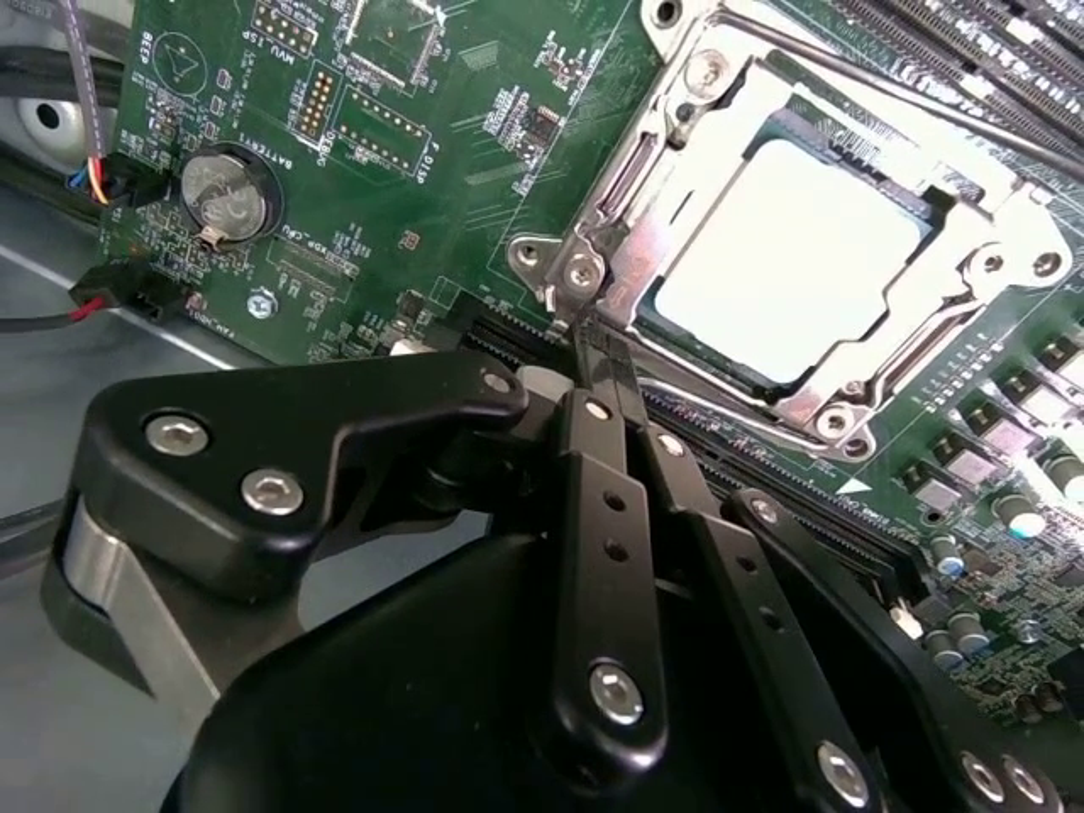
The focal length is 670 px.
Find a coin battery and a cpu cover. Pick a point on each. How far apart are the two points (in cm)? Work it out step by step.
Coin battery: pixel (226, 190), depth ≈ 14.9 cm
Cpu cover: pixel (654, 161), depth ≈ 13.3 cm
Offset across the image ≈ 9.3 cm
Depth offset = 14.9 − 13.3 = 1.6 cm
Straight-line distance = √(offset across the image² + depth offset²) = √(9.3² + 1.6²) = 9.4 cm
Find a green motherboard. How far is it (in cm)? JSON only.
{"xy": [409, 187], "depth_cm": 14.9}
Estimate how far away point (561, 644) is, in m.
0.065
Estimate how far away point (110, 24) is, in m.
0.155
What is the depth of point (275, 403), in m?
0.083
